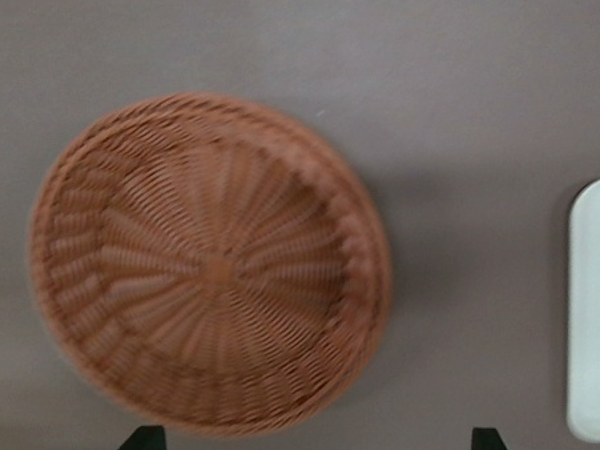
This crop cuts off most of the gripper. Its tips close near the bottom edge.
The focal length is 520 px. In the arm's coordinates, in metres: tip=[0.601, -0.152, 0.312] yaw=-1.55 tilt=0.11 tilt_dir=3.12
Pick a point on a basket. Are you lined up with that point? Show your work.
Basket: at (212, 258)
Going straight down, the gripper lands at: (346, 239)
Offset right in the picture ≈ -0.119 m
Offset up in the picture ≈ -0.020 m
Picture right, in the arm's axes = (cos(yaw), sin(yaw)) = (cos(-1.55), sin(-1.55)) = (0.021, -1.000)
Picture up, in the arm's axes = (-sin(yaw), cos(yaw)) = (1.000, 0.021)
Move = offset right * picture right + offset up * picture up = -0.119 * (0.021, -1.000) + (-0.020) * (1.000, 0.021) = (-0.022, 0.119) m
New position = tip + move = (0.601, -0.152) + (-0.022, 0.119) = (0.579, -0.033) m
Length of the move = sqrt((-0.022)^2 + 0.119^2) = 0.121 m
Lined up (within 0.02 m)? 0.121 >= 0.02, so no
